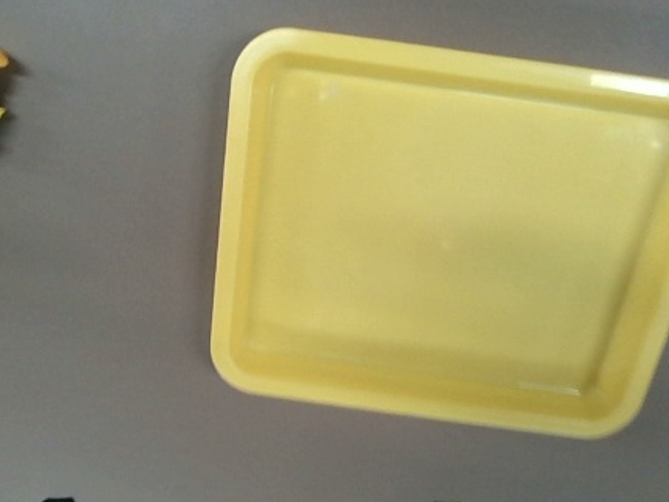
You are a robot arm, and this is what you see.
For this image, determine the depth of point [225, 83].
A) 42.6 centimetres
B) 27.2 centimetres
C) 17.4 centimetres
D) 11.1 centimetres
A
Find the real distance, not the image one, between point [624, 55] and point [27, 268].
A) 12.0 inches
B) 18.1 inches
B
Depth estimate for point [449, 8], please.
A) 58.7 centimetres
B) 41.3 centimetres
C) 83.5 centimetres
B
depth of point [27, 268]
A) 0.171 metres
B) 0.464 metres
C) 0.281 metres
B
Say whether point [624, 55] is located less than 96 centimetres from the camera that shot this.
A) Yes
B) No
A
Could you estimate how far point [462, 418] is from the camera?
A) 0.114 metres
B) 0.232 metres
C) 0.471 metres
C
